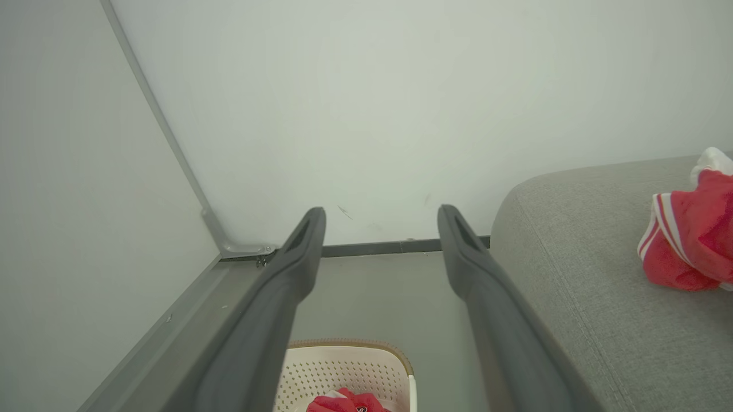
Query: From the camera, how far is the spot at column 488, row 160, in m? No need to be exact. Just the number.
Result: 0.75
Query: the depth at the spot at column 327, row 320, in m? No need to be exact. Just the number.
Result: 0.80
Query: Tell me how far into the scene the spot at column 515, row 121 sits, measured from the camera. Use m. No need to be exact. Just the number.
Result: 0.69
Query: Tell me the distance between the spot at column 515, row 121 and the spot at column 243, row 340. Use m. No need to be exact. Just the number.
Result: 0.79
Query: farther from camera: the spot at column 243, row 340 than the spot at column 537, row 86? (yes/no)
Result: No.
Query: Report the depth value at the spot at column 570, row 37. Use m. No need to be exact. Just the number.
Result: 0.57
